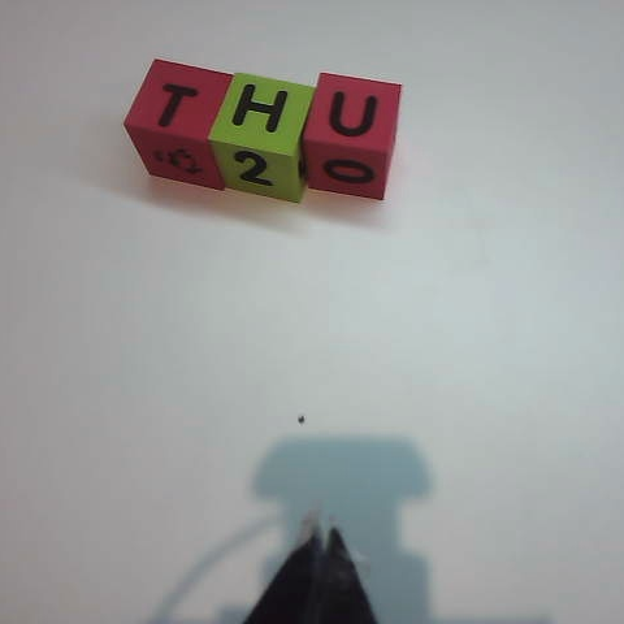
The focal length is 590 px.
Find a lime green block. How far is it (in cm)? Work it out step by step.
Position in the image: (259, 124)
Edge pixels: (250, 191), (273, 80)
Apparent size = sqrt((273 - 250)**2 + (191 - 80)**2) = 113 px
Physical size ~ 6.7 cm
Distance from the camera = focal length * physical size / apparent size = 590 * 6.7 / 113 = 35.0 cm
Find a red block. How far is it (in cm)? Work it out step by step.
Position in the image: (351, 122)
Edge pixels: (340, 191), (358, 78)
Apparent size = sqrt((358 - 340)**2 + (191 - 78)**2) = 114 px
Physical size ~ 6.7 cm
Distance from the camera = focal length * physical size / apparent size = 590 * 6.7 / 114 = 34.7 cm
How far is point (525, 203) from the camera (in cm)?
38.5
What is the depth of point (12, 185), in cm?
37.6
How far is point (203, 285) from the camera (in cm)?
35.4
